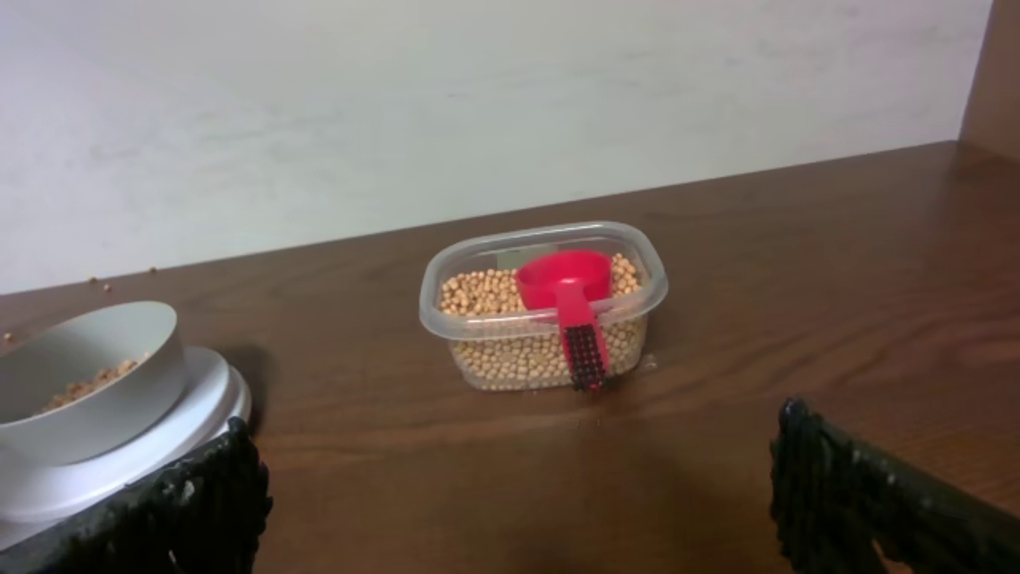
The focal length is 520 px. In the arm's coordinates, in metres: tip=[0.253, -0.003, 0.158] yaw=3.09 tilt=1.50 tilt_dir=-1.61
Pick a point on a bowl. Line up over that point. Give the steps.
Bowl: at (58, 437)
Going straight down, the gripper lands: below the picture
Offset right in the picture ≈ -0.260 m
Offset up in the picture ≈ 0.135 m
Picture right, in the arm's axes = (cos(yaw), sin(yaw)) = (cos(3.09), sin(3.09)) = (-0.999, 0.052)
Picture up, in the arm's axes = (-sin(yaw), cos(yaw)) = (-0.052, -0.999)
Move = offset right × picture right + offset up × picture up = -0.260 × (-0.999, 0.052) + 0.135 × (-0.052, -0.999) = (0.253, -0.148) m
Target = tip + move = (0.253, -0.003) + (0.253, -0.148) = (0.506, -0.151) m
Distance to move = √(0.253² + (-0.148)²) = 0.293 m
Lined up before moving (within 0.02 m)? 0.293 ≥ 0.02, so no
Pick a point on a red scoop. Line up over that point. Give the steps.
Red scoop: at (564, 279)
Going straight down, the gripper lands: below the picture
Offset right in the picture ≈ 0.024 m
Offset up in the picture ≈ 0.235 m
Picture right, in the arm's axes = (cos(yaw), sin(yaw)) = (cos(3.09), sin(3.09)) = (-0.999, 0.052)
Picture up, in the arm's axes = (-sin(yaw), cos(yaw)) = (-0.052, -0.999)
Move = offset right × picture right + offset up × picture up = 0.024 × (-0.999, 0.052) + 0.235 × (-0.052, -0.999) = (-0.036, -0.234) m
Target = tip + move = (0.253, -0.003) + (-0.036, -0.234) = (0.217, -0.237) m
Distance to move = √((-0.036)² + (-0.234)²) = 0.237 m
Lined up before moving (within 0.02 m)? 0.237 ≥ 0.02, so no
